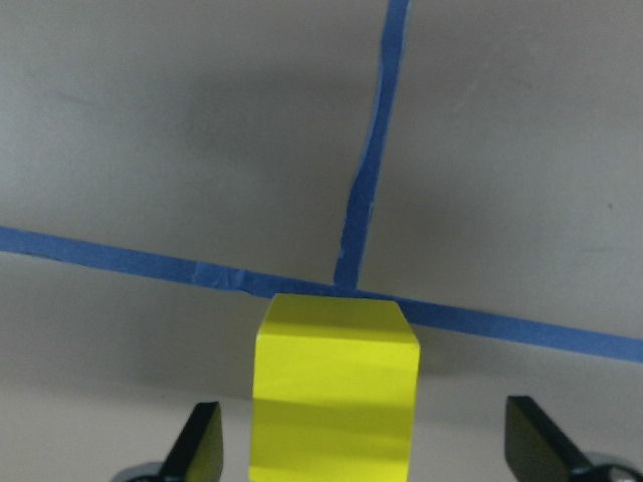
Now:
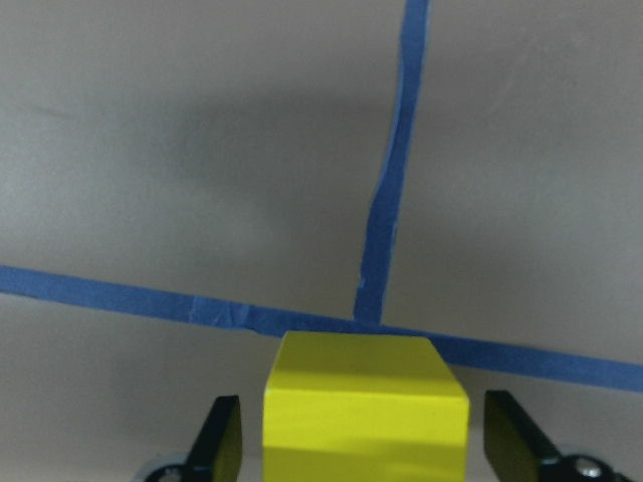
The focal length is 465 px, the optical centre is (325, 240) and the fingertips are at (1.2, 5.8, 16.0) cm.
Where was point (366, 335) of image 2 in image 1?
[343, 298]
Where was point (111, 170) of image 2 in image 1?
[126, 149]
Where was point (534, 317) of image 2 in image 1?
[487, 285]
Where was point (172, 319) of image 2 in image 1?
[177, 281]
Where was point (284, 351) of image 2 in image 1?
[273, 308]
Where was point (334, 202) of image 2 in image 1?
[319, 182]
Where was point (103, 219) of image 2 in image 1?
[119, 193]
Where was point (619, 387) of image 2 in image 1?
[556, 346]
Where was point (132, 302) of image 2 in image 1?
[143, 266]
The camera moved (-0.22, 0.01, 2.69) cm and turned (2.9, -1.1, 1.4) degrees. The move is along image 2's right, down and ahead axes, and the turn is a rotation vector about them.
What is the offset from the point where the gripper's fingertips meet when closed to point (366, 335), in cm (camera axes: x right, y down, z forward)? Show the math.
Same point in image 1: (343, 298)
Lens distortion: small
With the camera's turn undone = (343, 298) rotated by (-2.9, 1.1, -1.4) degrees = (354, 322)
Parallax in y = 322 − 335 = -13 px
Pixels from centre = 322 − 240 = 82 px
Depth = (focal length × move down − pixels from centre × move ahead) ÷ parallax = (465 × 0.01 − 82 × 2.69) ÷ (-13) = (4.65 − 220.58) ÷ (-13) = -215.93 ÷ (-13) = 16.6 cm
Right of the camera = (x − centre x) × depth ÷ focal length = (366 − 325) × 16.6 ÷ 465 = 1.5 cm
Down from the camera = (y − centre y) × depth ÷ focal length = (335 − 240) × 16.6 ÷ 465 = 3.4 cm
Offset = (right, down, depth) − fingertips = (1.5, 3.4, 16.6) − (1.2, 5.8, 16.0) = (0.3, -2.4, 0.6) cm
Between the fingers? no
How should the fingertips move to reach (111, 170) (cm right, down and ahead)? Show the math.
Same point in image 1: (126, 149)
Lens distortion: small
With the camera's turn undone = (126, 149) rotated by (-2.9, 1.1, -1.4) degrees = (136, 179)
Parallax in x = 136 − 111 = 25 px
Pixels from centre = 136 − 325 = -189 px
Depth = (focal length × move right − pixels from centre × move ahead) ÷ parallax = (465 × (-0.22) − (-189) × 2.69) ÷ 25 = (-102.3 − (-508.41)) ÷ 25 = 406.11 ÷ 25 = 16.2 cm
Right of the camera = (x − centre x) × depth ÷ focal length = (111 − 325) × 16.2 ÷ 465 = -7.5 cm
Down from the camera = (y − centre y) × depth ÷ focal length = (170 − 240) × 16.2 ÷ 465 = -2.4 cm
Offset = (right, down, depth) − fingertips = (-7.5, -2.4, 16.2) − (1.2, 5.8, 16.0) = (-8.7, -8.2, 0.2) cm
Between the fingers? no
